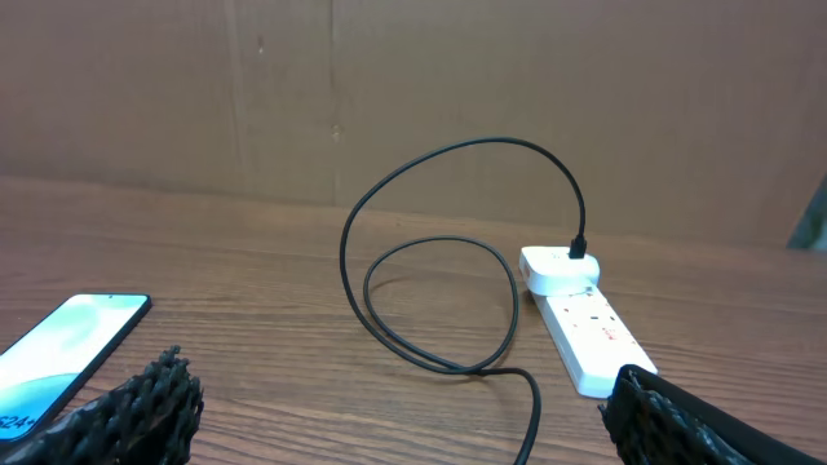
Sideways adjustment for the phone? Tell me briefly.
Around 278 millimeters to the left.
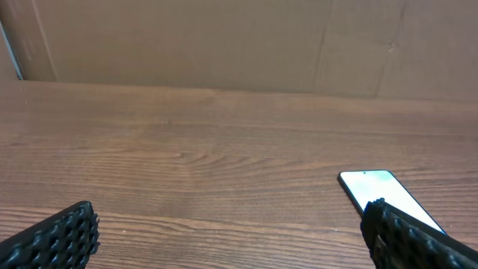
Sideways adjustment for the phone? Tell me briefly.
Around 186 millimeters to the right.
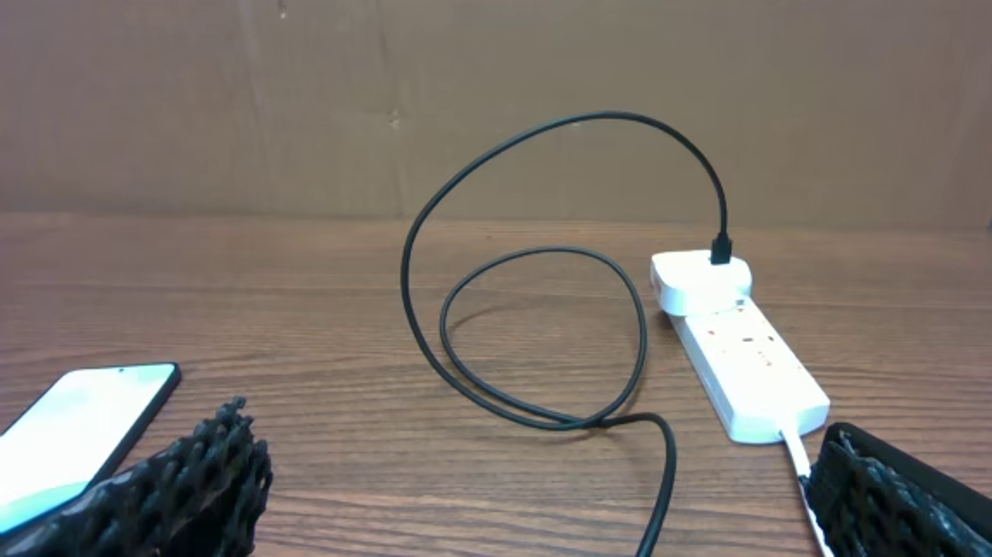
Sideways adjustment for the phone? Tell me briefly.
Around 280 millimeters to the left.
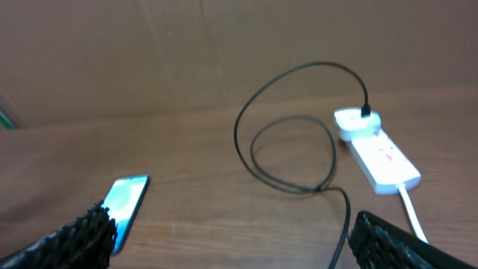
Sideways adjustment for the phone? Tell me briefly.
Around 206 millimeters to the left.
